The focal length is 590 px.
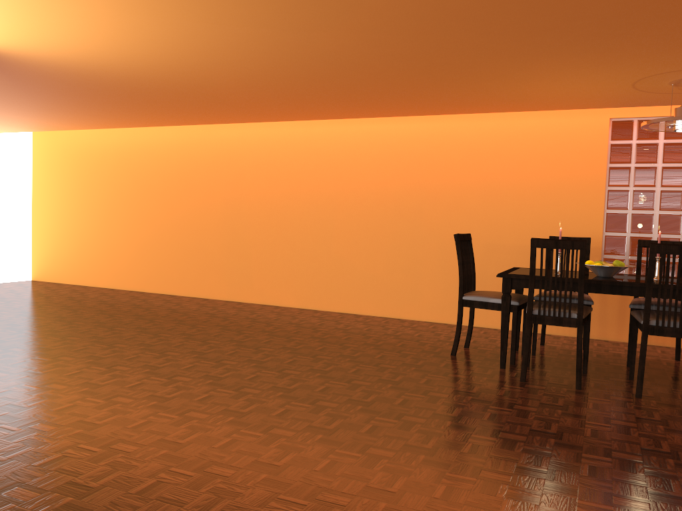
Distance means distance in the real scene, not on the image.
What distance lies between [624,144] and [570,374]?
6.68 feet

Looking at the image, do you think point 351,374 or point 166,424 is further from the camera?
point 351,374

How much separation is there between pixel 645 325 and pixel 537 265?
1770mm

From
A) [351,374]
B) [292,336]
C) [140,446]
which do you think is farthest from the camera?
[292,336]

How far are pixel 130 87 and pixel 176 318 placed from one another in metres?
1.88

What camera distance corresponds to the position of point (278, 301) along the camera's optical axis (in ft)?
19.0

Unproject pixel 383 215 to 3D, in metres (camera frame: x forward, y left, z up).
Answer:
(5.31, -0.39, 0.36)

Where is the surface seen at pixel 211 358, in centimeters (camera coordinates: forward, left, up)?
(355, 78, -62)

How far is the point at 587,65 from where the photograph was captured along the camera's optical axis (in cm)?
309

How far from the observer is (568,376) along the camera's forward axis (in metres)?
3.42

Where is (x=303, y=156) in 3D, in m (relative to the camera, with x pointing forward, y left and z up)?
(5.62, 0.36, 0.95)

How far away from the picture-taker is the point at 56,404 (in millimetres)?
2615

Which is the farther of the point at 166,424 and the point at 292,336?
the point at 292,336

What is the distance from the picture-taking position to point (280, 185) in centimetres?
573

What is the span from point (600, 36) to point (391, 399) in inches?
75.5

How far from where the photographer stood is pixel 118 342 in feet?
12.8

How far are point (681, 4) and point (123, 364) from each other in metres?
3.17

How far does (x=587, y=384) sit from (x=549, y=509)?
165cm

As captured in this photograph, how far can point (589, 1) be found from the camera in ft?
7.30

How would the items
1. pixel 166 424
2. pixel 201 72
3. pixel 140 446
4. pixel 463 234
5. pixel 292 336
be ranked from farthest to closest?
pixel 292 336 → pixel 463 234 → pixel 201 72 → pixel 166 424 → pixel 140 446

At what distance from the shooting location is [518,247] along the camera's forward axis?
4.84 metres

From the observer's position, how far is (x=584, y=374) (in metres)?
3.48

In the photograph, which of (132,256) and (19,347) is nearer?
(19,347)
